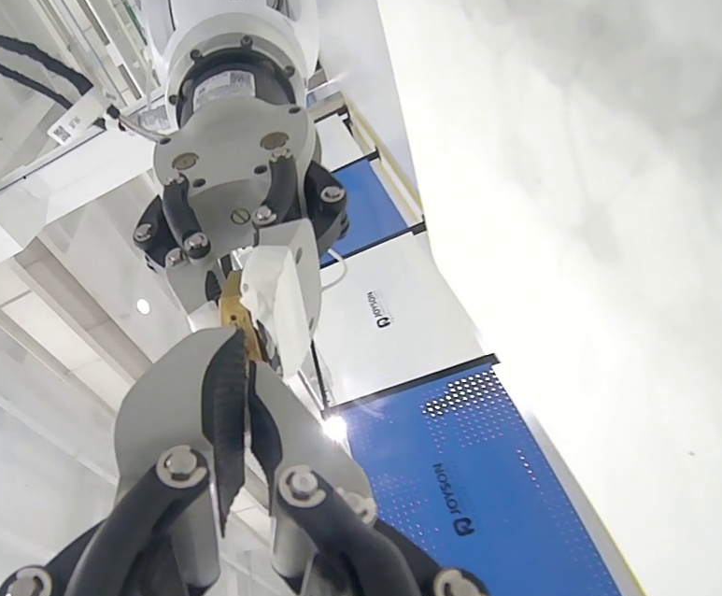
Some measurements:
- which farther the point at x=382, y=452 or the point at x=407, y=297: point at x=407, y=297
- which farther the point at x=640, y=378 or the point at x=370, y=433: point at x=370, y=433
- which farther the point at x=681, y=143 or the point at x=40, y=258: point at x=40, y=258
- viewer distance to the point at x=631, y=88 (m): 0.24
